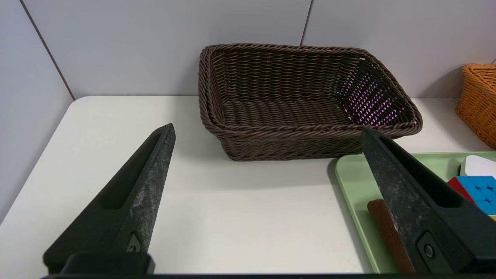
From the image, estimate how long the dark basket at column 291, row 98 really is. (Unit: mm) approximately 296 mm
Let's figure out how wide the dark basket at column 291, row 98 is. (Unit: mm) approximately 189 mm
